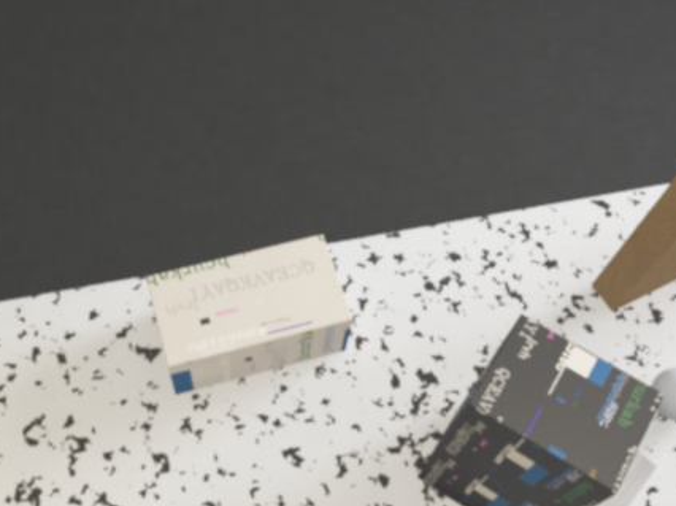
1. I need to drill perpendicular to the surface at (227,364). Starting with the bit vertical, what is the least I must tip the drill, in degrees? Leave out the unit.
90
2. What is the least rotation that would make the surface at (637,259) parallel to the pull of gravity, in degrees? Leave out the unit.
0
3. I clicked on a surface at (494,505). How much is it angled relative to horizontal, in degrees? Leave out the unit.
90
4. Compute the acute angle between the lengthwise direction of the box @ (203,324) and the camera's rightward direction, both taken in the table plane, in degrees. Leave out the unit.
18
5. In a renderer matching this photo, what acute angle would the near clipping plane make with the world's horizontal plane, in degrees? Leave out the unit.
30
